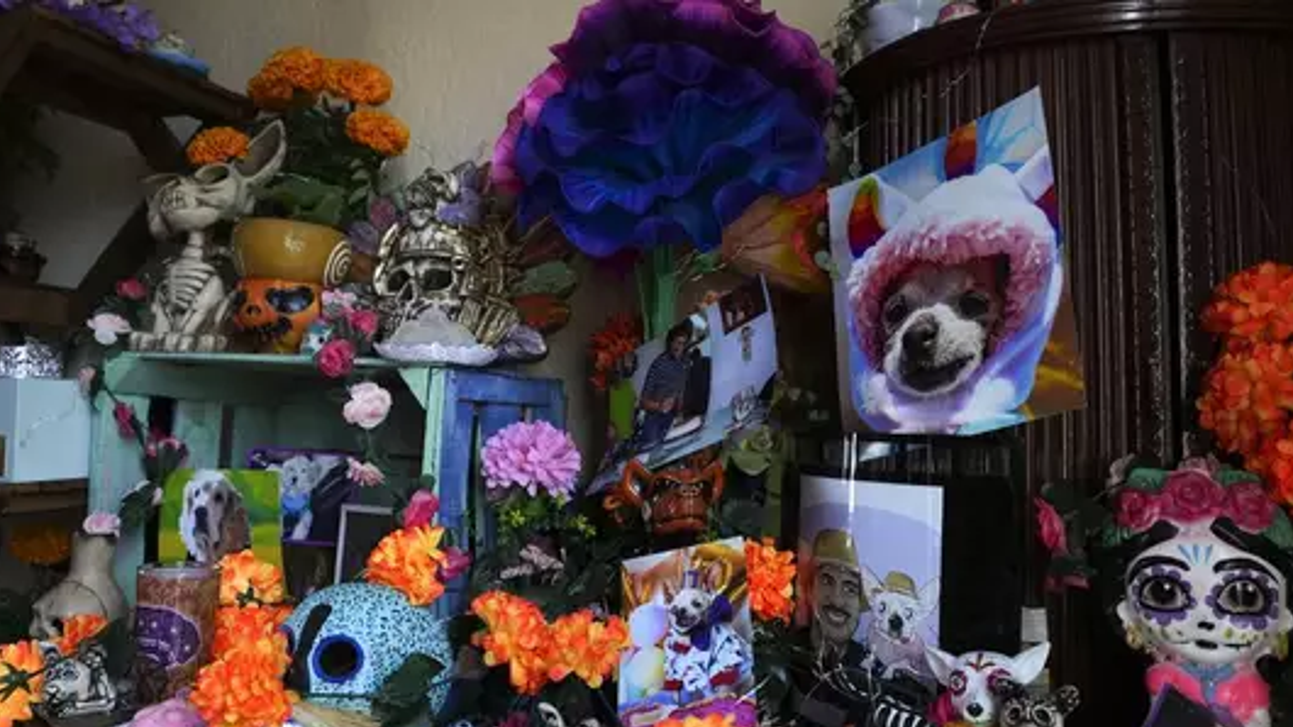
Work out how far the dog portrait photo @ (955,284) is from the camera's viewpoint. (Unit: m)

Estimated at 0.963m.

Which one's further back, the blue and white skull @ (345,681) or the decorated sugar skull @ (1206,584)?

That would be the blue and white skull.

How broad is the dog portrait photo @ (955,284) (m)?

Looks like 0.191m.

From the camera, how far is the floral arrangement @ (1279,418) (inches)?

I'd say 33.5in.

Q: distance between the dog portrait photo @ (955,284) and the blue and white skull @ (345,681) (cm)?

I get 58.6cm.

